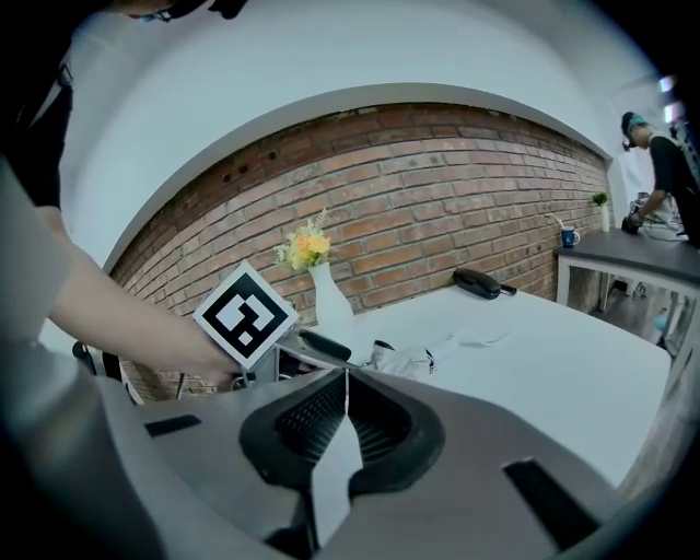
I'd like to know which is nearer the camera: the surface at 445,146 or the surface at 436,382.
The surface at 436,382 is closer.
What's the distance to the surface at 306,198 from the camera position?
The surface at 306,198 sits about 48.7 cm away.
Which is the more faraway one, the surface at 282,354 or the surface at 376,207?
The surface at 376,207, by depth.
